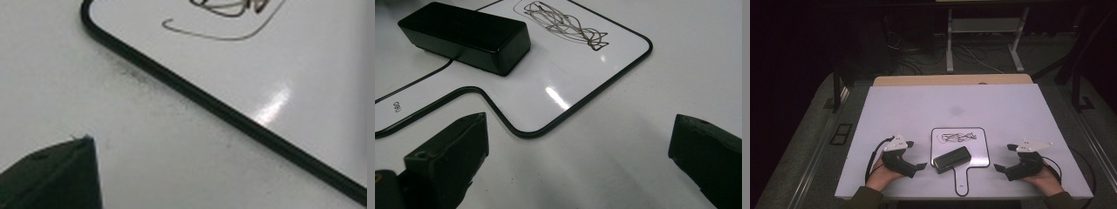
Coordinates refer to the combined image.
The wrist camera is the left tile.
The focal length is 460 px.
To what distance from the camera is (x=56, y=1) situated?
0.217m

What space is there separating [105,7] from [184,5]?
0.033 meters

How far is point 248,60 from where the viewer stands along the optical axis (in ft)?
0.602

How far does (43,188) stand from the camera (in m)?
0.076

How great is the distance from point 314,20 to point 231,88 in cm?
5.5

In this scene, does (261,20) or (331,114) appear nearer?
(331,114)

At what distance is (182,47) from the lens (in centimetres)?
19.0

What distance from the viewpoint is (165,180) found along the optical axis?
15.5cm

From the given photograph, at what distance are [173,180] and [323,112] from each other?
0.194 ft

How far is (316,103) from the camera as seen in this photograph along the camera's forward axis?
168 mm

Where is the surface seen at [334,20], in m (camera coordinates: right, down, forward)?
(0.066, -0.038, 0.198)

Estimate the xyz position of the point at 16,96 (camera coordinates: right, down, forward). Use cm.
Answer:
(-5.8, -0.2, 18.1)

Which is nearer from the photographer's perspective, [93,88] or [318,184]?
[318,184]

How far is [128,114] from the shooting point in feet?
0.570

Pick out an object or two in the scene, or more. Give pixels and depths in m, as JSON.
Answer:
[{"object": "whiteboard", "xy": [303, 92], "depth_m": 0.172}]

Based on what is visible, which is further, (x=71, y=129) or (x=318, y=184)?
(x=71, y=129)

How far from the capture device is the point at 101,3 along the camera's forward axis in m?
0.210

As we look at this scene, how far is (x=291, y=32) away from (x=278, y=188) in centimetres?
7.5
